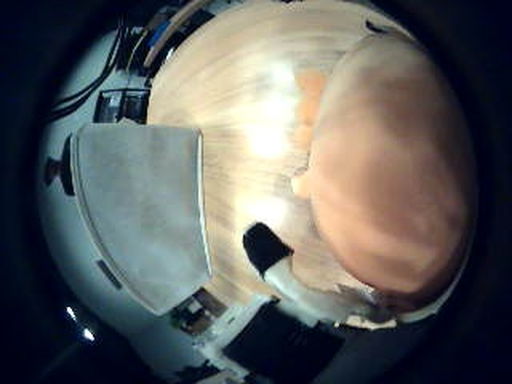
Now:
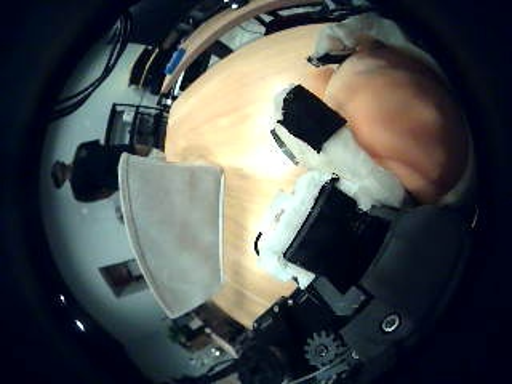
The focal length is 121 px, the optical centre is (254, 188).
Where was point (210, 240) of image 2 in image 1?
[186, 224]
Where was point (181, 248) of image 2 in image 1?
[149, 235]
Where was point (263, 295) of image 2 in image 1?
[255, 289]
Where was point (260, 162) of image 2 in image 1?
[247, 111]
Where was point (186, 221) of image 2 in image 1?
[150, 199]
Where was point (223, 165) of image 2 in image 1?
[201, 125]
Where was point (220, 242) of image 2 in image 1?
[201, 225]
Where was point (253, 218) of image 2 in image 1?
[239, 193]
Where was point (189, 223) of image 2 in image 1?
[155, 202]
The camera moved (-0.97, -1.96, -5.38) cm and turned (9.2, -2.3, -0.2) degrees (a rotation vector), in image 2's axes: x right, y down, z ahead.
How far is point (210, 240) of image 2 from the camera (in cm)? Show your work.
Match in image 1: (186, 224)
Lens distortion: too large to triangulate
Estimated depth ≈ 20.9 cm
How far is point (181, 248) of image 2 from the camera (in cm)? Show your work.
Match in image 1: (149, 235)
Lens distortion: too large to triangulate
Estimated depth ≈ 16.0 cm
